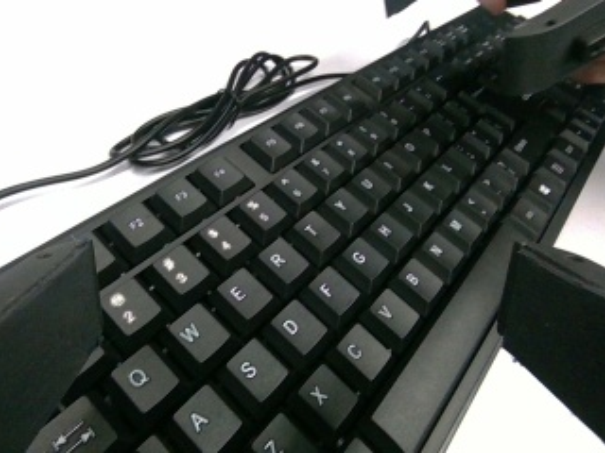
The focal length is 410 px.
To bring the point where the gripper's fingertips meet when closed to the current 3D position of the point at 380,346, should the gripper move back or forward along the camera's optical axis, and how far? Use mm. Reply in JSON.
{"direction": "forward", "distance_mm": 19}

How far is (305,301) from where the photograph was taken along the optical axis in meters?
0.137

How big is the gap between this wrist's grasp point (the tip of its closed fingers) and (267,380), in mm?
37

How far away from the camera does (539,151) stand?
0.230m

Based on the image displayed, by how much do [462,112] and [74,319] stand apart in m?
0.217

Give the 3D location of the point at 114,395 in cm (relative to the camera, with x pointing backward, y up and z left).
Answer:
(-10.3, -4.4, 4.9)

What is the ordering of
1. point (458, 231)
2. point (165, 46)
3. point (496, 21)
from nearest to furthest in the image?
point (458, 231) < point (165, 46) < point (496, 21)

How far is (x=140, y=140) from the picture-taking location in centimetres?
16.7

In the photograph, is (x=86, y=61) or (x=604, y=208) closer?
(x=86, y=61)

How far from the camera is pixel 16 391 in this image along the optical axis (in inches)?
2.33

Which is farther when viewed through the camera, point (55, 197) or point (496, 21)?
point (496, 21)

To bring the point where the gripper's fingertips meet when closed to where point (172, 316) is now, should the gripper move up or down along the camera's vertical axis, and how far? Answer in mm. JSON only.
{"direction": "down", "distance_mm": 20}

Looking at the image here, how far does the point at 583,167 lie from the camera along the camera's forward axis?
23.8 centimetres

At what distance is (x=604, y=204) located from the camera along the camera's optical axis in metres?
0.242

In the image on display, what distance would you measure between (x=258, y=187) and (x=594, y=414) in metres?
0.119

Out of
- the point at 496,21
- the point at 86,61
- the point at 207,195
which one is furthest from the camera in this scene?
the point at 496,21

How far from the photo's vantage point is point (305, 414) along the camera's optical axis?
0.114m

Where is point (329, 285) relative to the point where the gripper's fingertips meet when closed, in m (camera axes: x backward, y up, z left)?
(-0.026, -0.013, -0.010)

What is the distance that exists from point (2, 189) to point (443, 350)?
164 millimetres

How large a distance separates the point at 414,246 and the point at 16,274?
0.458 feet

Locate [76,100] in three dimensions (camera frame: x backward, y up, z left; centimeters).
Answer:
(-18.7, 6.1, 10.9)

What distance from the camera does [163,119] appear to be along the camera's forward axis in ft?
0.613

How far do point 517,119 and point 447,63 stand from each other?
5.6 centimetres

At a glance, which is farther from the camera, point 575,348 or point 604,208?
point 604,208

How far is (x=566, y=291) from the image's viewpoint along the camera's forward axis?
7.4 cm

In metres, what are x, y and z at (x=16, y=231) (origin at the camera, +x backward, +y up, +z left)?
(-0.139, -0.002, 0.104)

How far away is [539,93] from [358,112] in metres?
0.143
